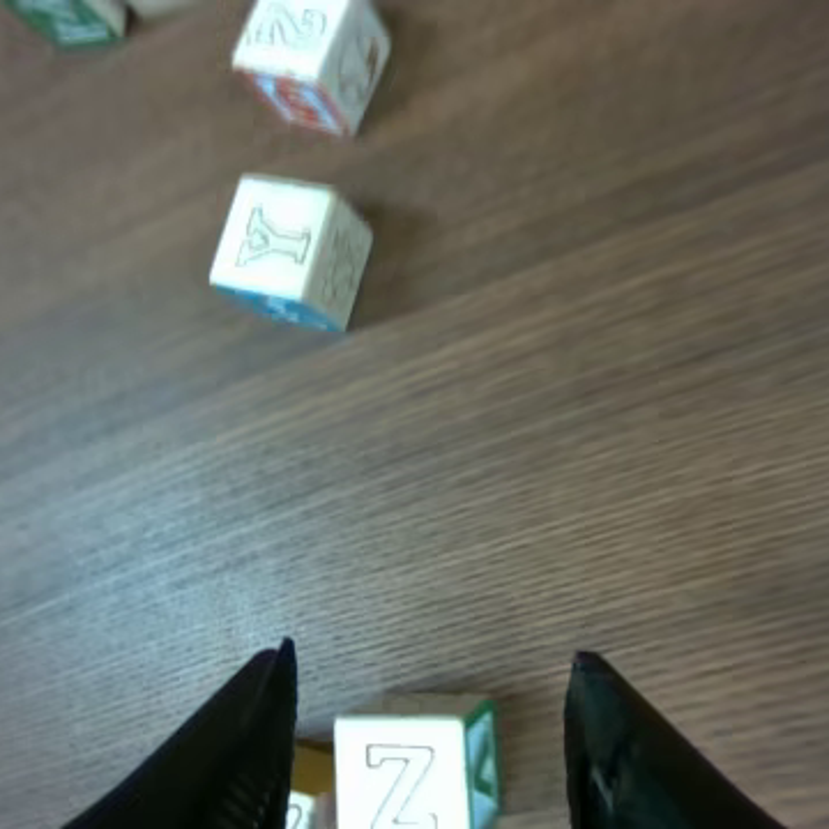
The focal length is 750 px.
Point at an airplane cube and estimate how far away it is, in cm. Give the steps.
Location: (295, 238)
Endpoints: (227, 228), (360, 272)
Size in the image = sqrt((360 - 227)^2 + (272 - 228)^2) = 140 px
True size: about 3.7 cm
Depth = focal length * true size / size in the image = 750 * 3.7 / 140 = 19.8 cm
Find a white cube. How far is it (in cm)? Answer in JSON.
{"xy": [312, 54], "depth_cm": 20.2}
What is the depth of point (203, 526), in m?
0.219
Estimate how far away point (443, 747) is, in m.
0.159
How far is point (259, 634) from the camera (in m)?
0.208
